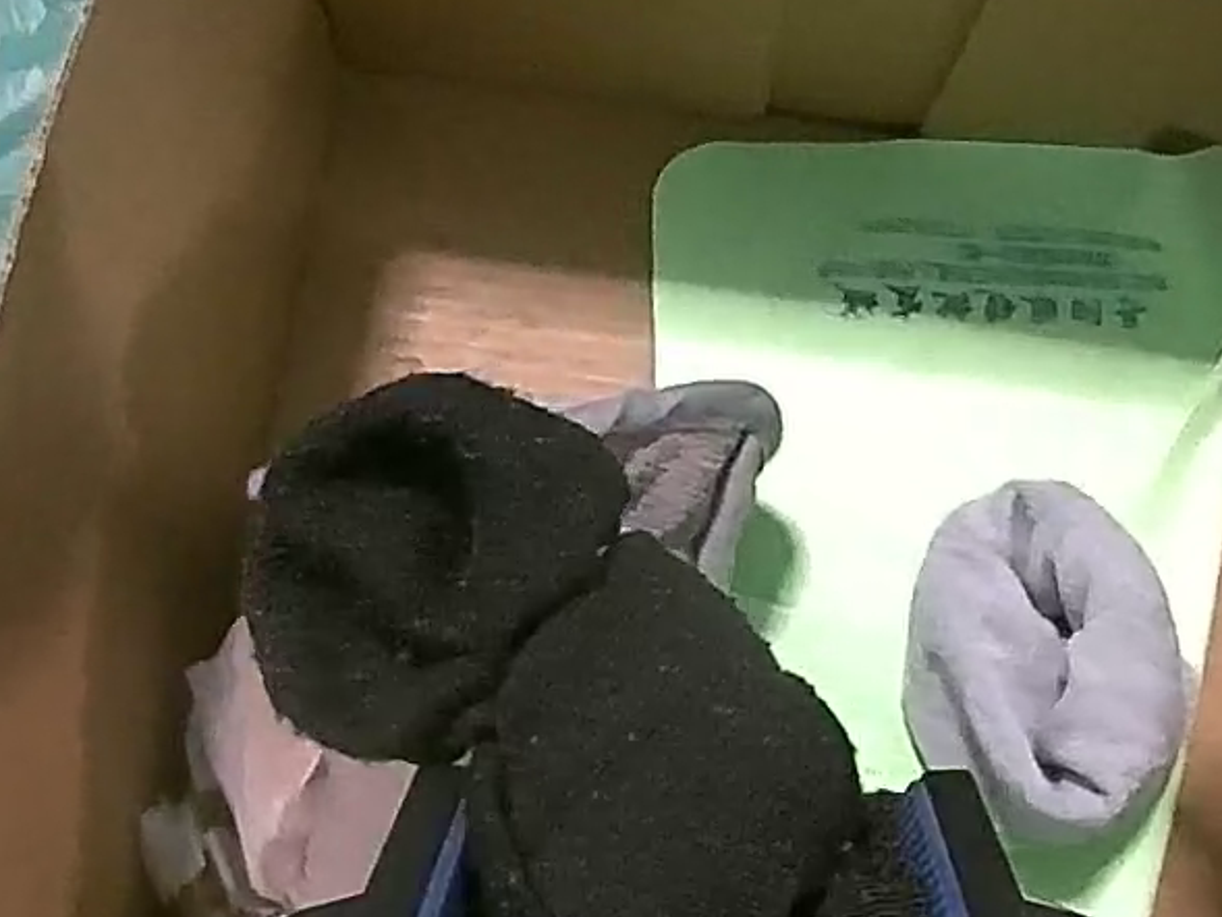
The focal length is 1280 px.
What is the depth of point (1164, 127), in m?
0.243
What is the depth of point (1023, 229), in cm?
26.4
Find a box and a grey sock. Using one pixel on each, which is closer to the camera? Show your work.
Box: pixel (413, 13), depth: about 23.7 cm
Grey sock: pixel (1048, 679), depth: about 20.8 cm
Depths: 20.8 < 23.7
Answer: grey sock
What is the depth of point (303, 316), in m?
0.253
